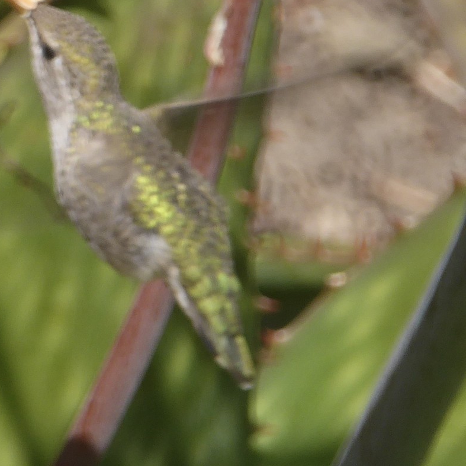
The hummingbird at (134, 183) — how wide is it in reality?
roughly 23 mm

